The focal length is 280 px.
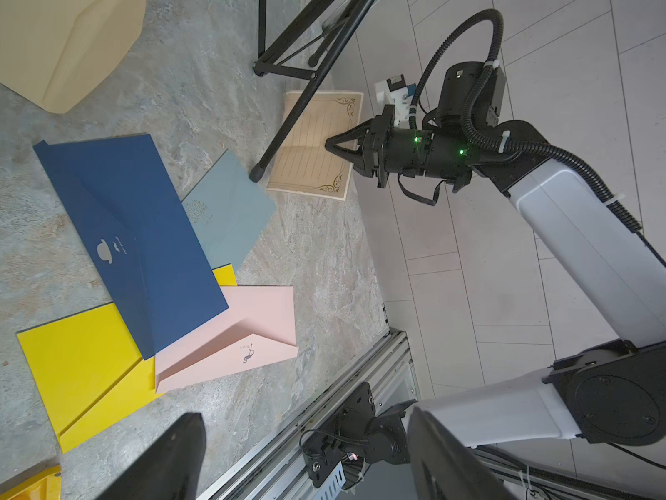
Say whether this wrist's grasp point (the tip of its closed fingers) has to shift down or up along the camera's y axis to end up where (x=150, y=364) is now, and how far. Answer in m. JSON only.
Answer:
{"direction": "down", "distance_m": 0.064}

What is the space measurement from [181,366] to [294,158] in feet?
1.101

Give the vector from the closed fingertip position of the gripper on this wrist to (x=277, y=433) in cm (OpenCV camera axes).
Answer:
(-7.8, 20.6, 31.3)

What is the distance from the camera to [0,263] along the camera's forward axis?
0.692 feet

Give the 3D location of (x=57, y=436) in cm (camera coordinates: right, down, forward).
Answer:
(-24.8, 15.7, 22.1)

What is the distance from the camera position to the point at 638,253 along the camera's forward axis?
28.7 centimetres

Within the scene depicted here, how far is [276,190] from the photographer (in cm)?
45.4

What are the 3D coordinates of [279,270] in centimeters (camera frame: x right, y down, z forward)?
(-9.1, 3.3, 44.8)

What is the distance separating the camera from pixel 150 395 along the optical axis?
0.923 feet

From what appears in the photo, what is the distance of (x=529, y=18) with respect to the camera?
0.508 m

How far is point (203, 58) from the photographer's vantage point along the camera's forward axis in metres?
0.394

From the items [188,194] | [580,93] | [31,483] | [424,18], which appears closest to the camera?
[31,483]

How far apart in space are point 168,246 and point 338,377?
0.373 metres

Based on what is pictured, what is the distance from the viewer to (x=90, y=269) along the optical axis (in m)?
0.260

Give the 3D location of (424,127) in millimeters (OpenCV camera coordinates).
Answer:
(126, -159, 412)

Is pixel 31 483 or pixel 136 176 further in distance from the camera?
pixel 136 176

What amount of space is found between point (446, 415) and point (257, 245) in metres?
0.350

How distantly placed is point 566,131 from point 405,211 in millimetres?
297

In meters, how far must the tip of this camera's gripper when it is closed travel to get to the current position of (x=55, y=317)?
0.286

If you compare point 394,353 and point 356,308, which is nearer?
point 356,308

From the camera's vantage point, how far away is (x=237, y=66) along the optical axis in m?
0.440

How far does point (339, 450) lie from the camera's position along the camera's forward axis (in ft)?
1.541

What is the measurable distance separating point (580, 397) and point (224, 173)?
0.478 m

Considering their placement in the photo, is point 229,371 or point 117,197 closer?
point 117,197

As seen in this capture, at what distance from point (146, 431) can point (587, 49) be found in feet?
2.550

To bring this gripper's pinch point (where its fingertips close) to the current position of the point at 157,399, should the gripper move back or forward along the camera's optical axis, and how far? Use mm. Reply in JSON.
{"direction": "forward", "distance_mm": 196}

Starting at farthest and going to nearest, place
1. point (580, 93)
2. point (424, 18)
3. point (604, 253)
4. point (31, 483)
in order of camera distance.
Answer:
point (424, 18)
point (580, 93)
point (604, 253)
point (31, 483)
